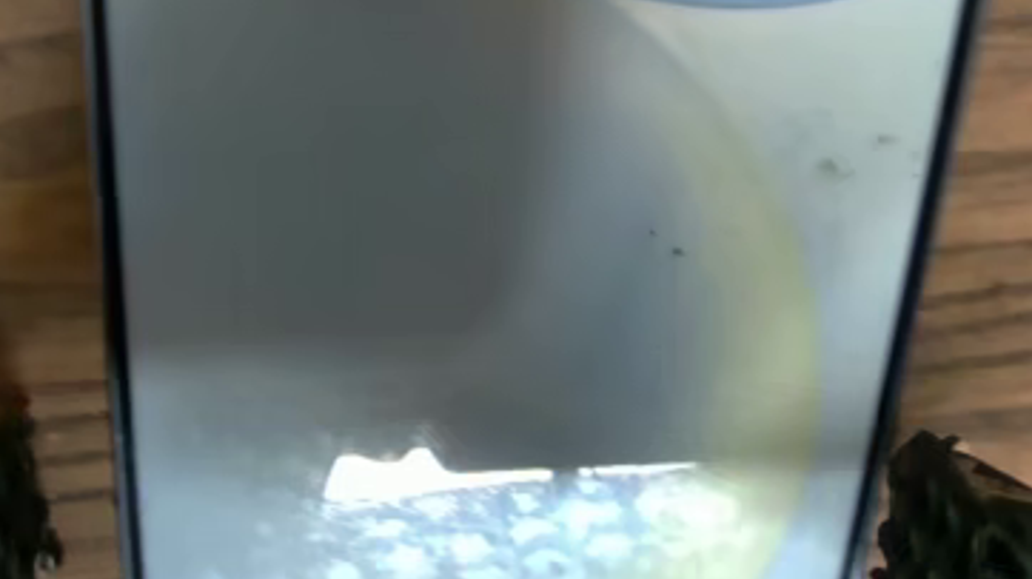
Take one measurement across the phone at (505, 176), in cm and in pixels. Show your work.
True size ≈ 7.5 cm
Edge pixels: (98, 176), (942, 176)
Size in the image = 942 - 98 = 844 px
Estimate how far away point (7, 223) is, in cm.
8.8
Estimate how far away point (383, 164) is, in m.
0.079
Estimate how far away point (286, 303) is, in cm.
8.3
